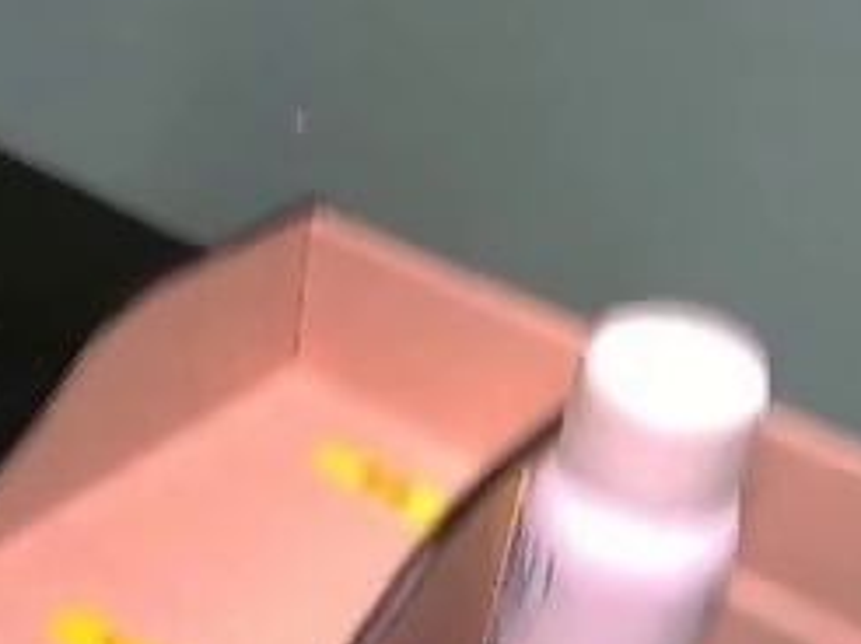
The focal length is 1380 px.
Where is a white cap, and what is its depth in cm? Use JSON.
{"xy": [670, 393], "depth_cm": 25.1}
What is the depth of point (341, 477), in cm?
40.1
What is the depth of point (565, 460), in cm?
27.0
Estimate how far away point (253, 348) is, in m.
0.42
